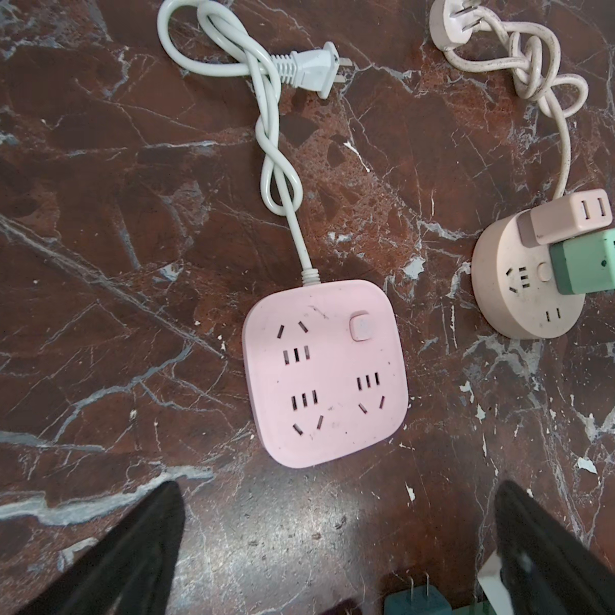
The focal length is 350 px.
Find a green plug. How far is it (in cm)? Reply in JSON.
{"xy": [591, 259], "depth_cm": 25.5}
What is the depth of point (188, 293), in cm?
21.3
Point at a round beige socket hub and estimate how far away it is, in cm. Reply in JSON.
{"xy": [526, 308], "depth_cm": 27.1}
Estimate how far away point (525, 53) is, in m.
0.31
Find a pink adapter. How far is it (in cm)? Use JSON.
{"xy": [324, 362], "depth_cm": 20.9}
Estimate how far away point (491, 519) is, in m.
0.28
